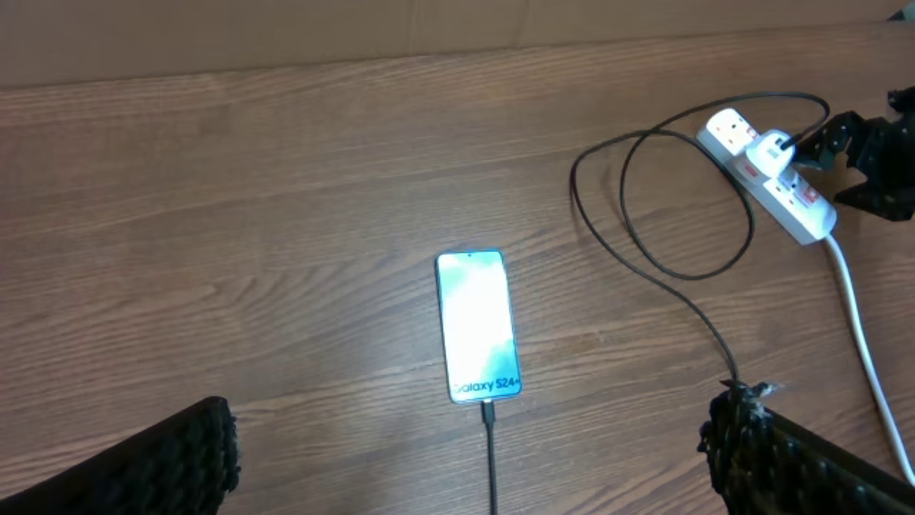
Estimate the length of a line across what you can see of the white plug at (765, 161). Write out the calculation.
Real span: about 20.7 cm
Edges: (717, 113), (833, 228)
Span in the image = sqrt((833 - 717)^2 + (228 - 113)^2) = 163 px
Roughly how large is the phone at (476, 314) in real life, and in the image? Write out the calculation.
Real span: about 15.6 cm
Edges: (468, 252), (487, 398)
Span in the image = sqrt((487 - 468)^2 + (398 - 252)^2) = 147 px
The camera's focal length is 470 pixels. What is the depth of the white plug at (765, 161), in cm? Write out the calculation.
Depth = focal length * real span / span in the image = 470 * 20.7 / 163 = 59.7 cm
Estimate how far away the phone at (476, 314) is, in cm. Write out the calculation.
Depth = focal length * real span / span in the image = 470 * 15.6 / 147 = 49.9 cm
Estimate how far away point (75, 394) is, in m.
0.418
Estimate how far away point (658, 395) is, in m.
0.513
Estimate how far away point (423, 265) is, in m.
0.511
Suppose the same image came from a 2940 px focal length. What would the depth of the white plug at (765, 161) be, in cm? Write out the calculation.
Depth = focal length * real span / span in the image = 2940 * 20.7 / 163 = 373.4 cm
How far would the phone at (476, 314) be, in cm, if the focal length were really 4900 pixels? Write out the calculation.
Depth = focal length * real span / span in the image = 4900 * 15.6 / 147 = 520.0 cm
